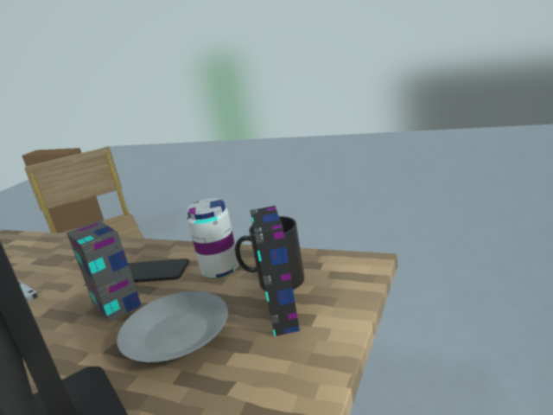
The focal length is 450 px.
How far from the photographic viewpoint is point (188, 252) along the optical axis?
103.0 cm

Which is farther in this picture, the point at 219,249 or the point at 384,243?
the point at 384,243

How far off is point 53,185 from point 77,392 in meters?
1.938

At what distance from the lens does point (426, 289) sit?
2.229m

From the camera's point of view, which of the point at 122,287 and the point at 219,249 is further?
the point at 219,249

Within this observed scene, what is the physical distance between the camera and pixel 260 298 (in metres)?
0.811

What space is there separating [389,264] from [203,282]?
36.2 centimetres

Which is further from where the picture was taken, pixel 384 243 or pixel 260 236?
pixel 384 243

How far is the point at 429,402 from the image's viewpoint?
1610 mm

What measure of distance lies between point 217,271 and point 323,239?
2047mm

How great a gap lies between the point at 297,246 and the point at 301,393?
278 millimetres

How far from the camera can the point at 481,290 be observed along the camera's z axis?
2154 millimetres

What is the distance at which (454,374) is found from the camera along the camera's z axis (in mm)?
1707

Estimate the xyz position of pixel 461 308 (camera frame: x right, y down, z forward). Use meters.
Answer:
(0.844, 0.458, 2.055)

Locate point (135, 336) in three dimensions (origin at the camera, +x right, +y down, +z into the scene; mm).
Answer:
(-234, 214, 746)

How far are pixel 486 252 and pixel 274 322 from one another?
2.087 meters

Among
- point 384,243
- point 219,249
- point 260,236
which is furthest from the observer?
point 384,243

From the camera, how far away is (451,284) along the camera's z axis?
88.04 inches

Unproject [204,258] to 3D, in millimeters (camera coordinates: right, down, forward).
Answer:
(-141, 100, 882)

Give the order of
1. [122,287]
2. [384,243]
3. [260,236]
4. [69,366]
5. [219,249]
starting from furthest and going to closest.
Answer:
[384,243], [219,249], [122,287], [69,366], [260,236]

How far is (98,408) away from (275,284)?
0.963ft

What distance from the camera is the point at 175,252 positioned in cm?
104.1

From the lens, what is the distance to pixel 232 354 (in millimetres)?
686
